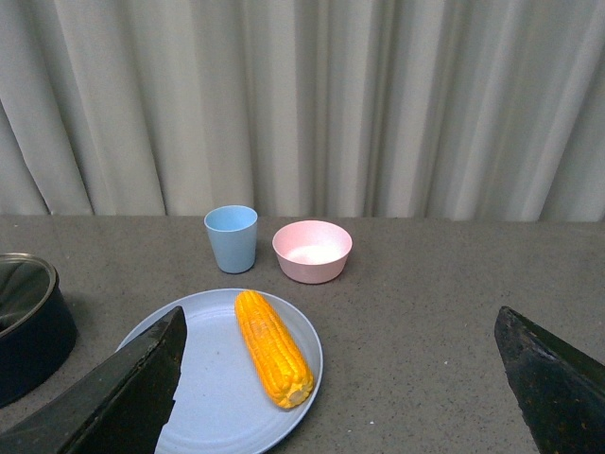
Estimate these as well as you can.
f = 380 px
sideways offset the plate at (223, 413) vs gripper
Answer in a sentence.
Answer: Compared with the fingertips, the plate at (223, 413) sits off to the side by 87 millimetres to the left.
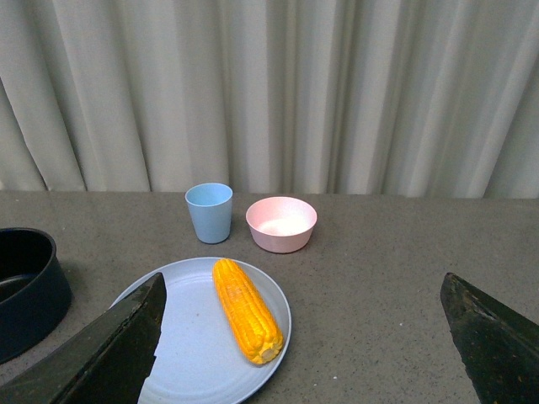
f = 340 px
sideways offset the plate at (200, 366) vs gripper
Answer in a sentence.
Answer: Compared with the fingertips, the plate at (200, 366) sits off to the side by 86 millimetres to the left.
